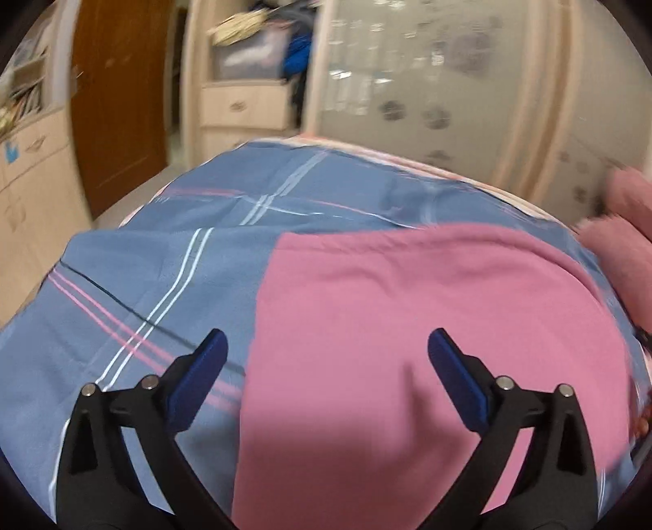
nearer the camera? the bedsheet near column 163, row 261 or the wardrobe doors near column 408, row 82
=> the bedsheet
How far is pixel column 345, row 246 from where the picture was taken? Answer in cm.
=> 23.6 centimeters
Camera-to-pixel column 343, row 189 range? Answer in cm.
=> 49.0 centimeters
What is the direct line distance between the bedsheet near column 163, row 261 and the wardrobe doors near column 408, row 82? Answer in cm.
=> 89.8 centimeters
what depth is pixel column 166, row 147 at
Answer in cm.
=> 160.9 centimeters
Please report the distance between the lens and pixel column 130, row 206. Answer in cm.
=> 127.5 centimeters
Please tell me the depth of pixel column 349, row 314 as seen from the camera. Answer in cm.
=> 18.7 centimeters
